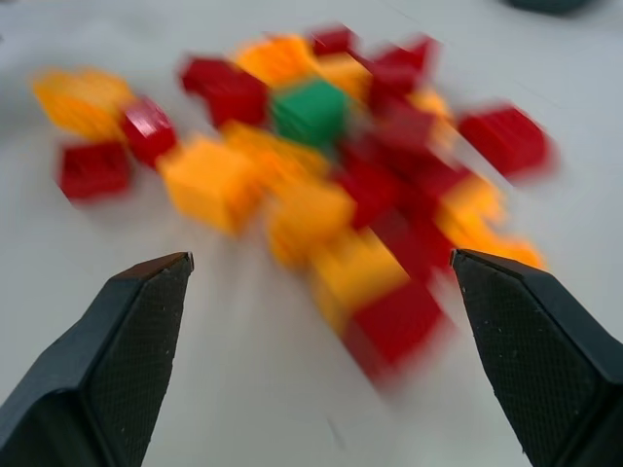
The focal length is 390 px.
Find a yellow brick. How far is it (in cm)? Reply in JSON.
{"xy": [210, 180], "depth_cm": 18.2}
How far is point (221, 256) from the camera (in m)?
0.20
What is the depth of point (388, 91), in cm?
24.2
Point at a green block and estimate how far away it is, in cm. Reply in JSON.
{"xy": [310, 112], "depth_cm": 21.6}
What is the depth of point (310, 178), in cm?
19.9
